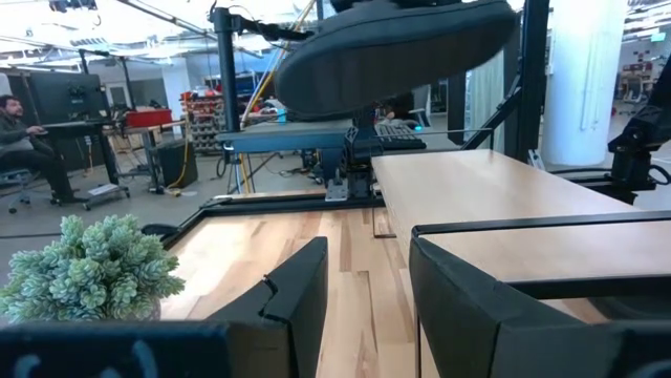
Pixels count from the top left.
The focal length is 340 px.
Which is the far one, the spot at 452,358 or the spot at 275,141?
The spot at 275,141
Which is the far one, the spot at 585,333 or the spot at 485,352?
The spot at 485,352
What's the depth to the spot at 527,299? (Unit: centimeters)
6.6cm
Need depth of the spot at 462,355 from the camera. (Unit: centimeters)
7.1cm
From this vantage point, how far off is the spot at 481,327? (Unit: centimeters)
6.2cm
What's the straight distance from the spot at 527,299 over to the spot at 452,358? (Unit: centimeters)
2.2cm
